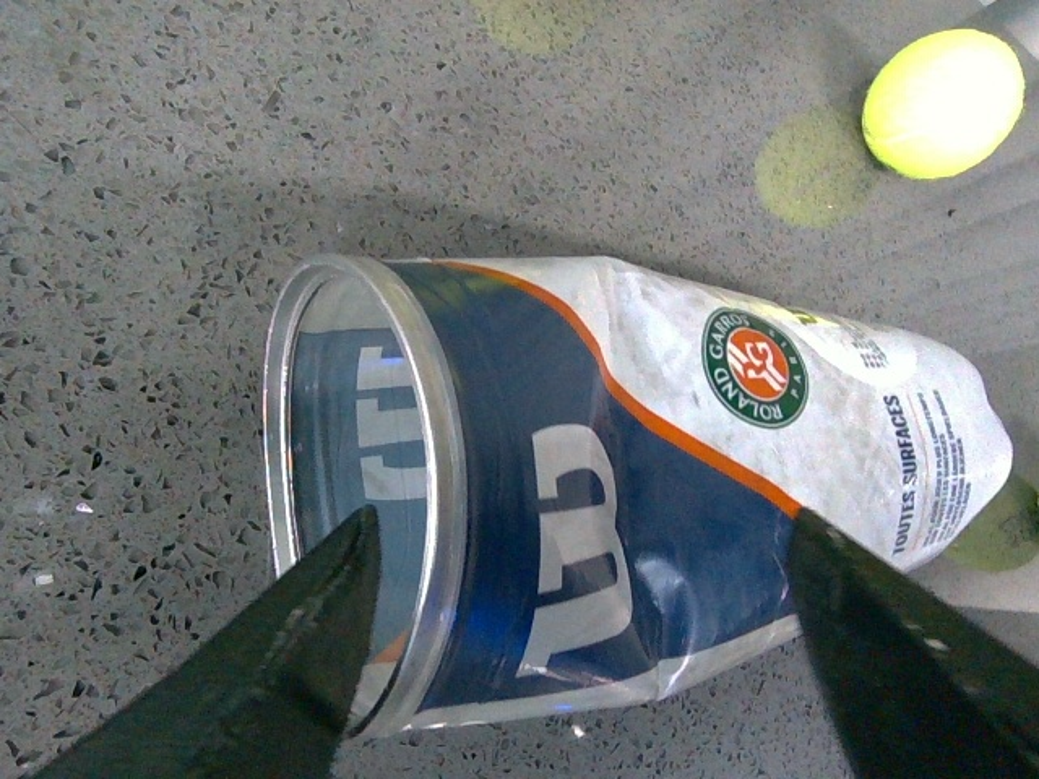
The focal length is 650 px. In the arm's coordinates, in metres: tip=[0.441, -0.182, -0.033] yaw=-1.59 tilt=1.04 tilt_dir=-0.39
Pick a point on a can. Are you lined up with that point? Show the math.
Can: pixel (590, 442)
Where the gripper would land if it went straight down: (574, 535)
Gap right in the picture ≈ 0.004 m
Gap up in the picture ≈ 0.017 m
Picture right, in the arm's axes = (cos(yaw), sin(yaw)) = (cos(-1.59), sin(-1.59)) = (-0.019, -1.000)
Picture up, in the arm's axes = (-sin(yaw), cos(yaw)) = (1.000, -0.019)
Move = gap right * picture right + gap up * picture up = 0.004 * (-0.019, -1.000) + 0.017 * (1.000, -0.019) = (0.017, -0.004) m
Target = tip + move = (0.441, -0.182) + (0.017, -0.004) = (0.458, -0.186) m
Length of the move = sqrt(0.017^2 + (-0.004)^2) = 0.017 m
Lined up (within 0.02 m)? 0.017 < 0.02, so yes
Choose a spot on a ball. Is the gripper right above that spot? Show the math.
Ball: pixel (947, 101)
Where the gripper would land if it went straight down: (574, 535)
Gap right in the picture ≈ 0.211 m
Gap up in the picture ≈ 0.219 m
Picture right, in the arm's axes = (cos(yaw), sin(yaw)) = (cos(-1.59), sin(-1.59)) = (-0.019, -1.000)
Picture up, in the arm's axes = (-sin(yaw), cos(yaw)) = (1.000, -0.019)
Move = gap right * picture right + gap up * picture up = 0.211 * (-0.019, -1.000) + 0.219 * (1.000, -0.019) = (0.215, -0.215) m
Target = tip + move = (0.441, -0.182) + (0.215, -0.215) = (0.656, -0.397) m
Length of the move = sqrt(0.215^2 + (-0.215)^2) = 0.304 m
Lined up (within 0.02 m)? 0.304 >= 0.02, so no
